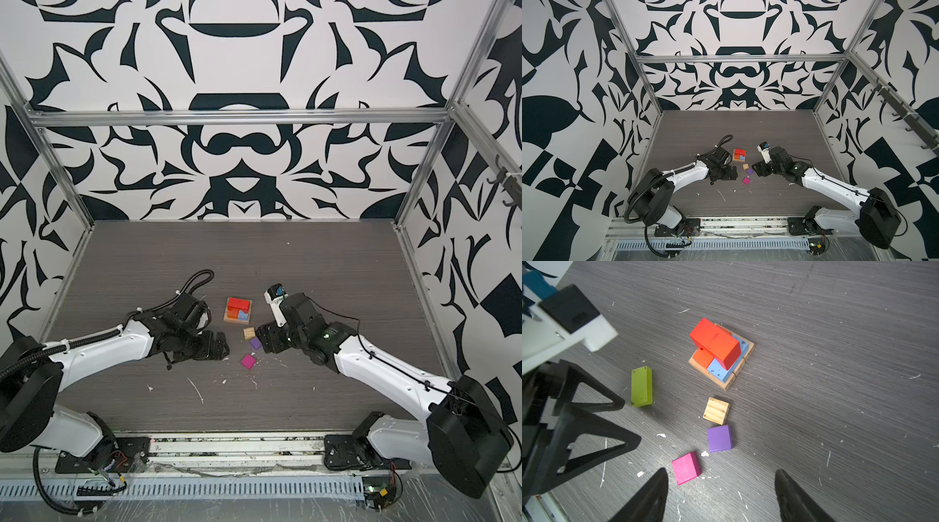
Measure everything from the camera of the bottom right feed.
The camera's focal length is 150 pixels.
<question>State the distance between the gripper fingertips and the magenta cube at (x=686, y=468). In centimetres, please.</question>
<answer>Roughly 12 centimetres</answer>
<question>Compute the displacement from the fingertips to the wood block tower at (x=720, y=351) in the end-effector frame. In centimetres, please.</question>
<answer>Left 0 centimetres; up 5 centimetres; forward 11 centimetres</answer>
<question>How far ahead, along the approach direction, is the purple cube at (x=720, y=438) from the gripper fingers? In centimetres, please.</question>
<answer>Roughly 8 centimetres</answer>
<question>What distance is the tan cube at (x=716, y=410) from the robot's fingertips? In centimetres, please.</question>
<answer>Roughly 11 centimetres</answer>
